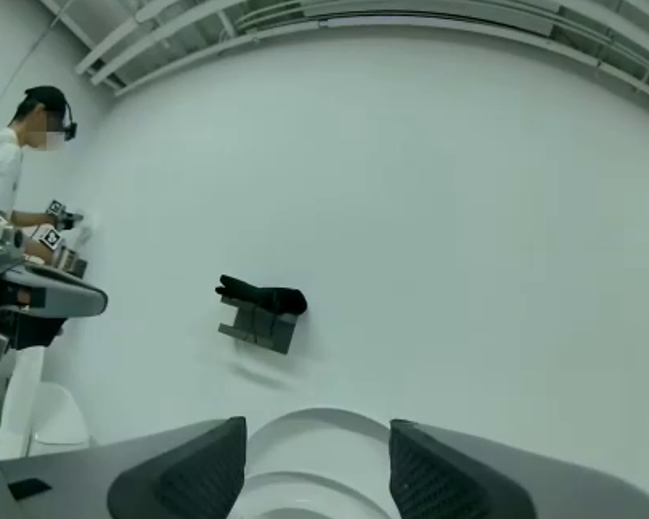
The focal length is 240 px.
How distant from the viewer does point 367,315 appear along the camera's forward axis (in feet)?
1.78

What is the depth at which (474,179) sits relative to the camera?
628 mm

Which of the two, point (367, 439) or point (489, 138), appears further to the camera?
point (489, 138)

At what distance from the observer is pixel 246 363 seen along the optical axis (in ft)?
1.82

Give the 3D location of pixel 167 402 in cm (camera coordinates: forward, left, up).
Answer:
(55.1, 46.1, -40.6)

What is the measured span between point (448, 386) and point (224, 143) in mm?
1115

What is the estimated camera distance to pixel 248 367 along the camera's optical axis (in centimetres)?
55.2

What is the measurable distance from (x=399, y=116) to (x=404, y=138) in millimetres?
118

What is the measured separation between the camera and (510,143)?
25.69 inches

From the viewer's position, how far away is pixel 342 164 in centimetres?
73.6

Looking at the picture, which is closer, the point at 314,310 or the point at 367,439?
the point at 367,439

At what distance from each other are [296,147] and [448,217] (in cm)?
54.1

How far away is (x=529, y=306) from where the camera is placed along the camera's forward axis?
0.47 meters

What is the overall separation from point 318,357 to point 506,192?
2.214 feet

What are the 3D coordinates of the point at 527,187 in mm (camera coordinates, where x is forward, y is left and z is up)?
(586, -581, 226)

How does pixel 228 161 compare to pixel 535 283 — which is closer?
pixel 535 283

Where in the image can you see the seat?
[302,490]

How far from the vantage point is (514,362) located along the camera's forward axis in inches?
16.99
